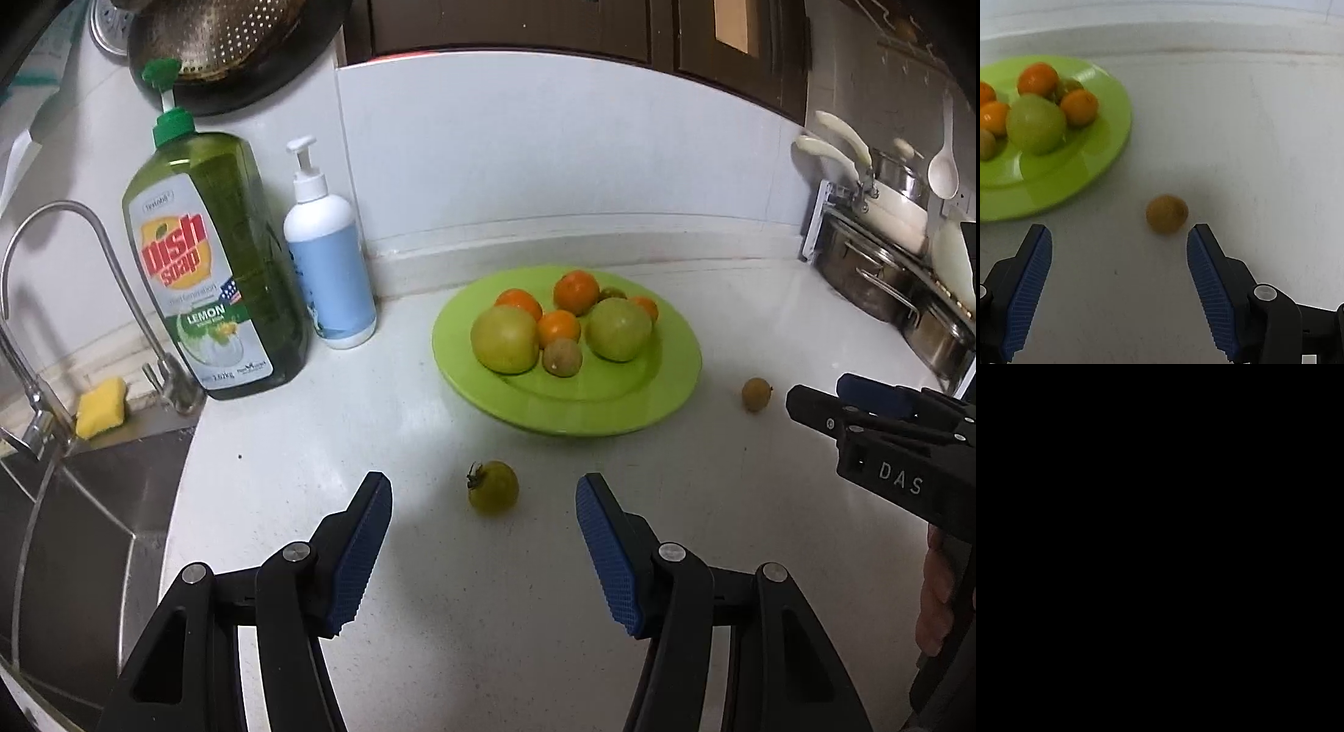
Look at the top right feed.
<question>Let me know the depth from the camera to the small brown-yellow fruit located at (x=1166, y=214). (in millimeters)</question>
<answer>The camera is 202 mm from the small brown-yellow fruit located at (x=1166, y=214).</answer>
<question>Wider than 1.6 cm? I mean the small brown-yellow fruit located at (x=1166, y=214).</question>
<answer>Yes</answer>
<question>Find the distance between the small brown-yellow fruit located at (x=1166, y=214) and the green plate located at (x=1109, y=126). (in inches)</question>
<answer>It's about 3.9 in.</answer>
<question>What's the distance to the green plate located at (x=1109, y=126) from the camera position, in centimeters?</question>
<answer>Looks like 27.1 cm.</answer>
